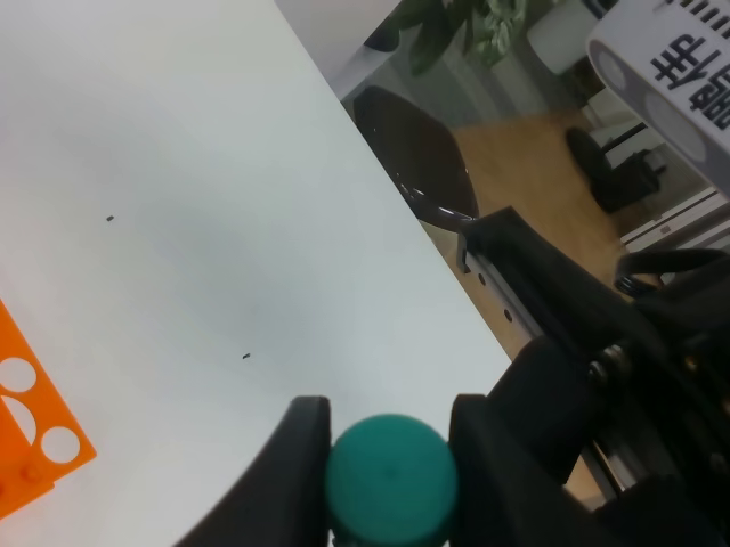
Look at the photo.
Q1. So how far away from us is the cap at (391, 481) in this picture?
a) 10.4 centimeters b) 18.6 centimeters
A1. a

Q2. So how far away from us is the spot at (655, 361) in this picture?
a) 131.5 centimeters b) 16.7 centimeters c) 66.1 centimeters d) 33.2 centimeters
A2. b

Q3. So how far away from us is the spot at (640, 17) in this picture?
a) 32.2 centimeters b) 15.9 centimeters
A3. b

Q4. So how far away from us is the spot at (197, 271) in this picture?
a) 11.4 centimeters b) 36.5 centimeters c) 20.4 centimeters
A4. b

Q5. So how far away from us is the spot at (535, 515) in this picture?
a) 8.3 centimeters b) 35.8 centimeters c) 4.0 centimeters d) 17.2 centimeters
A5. a

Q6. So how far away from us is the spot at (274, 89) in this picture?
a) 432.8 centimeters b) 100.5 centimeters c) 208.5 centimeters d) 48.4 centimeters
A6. d

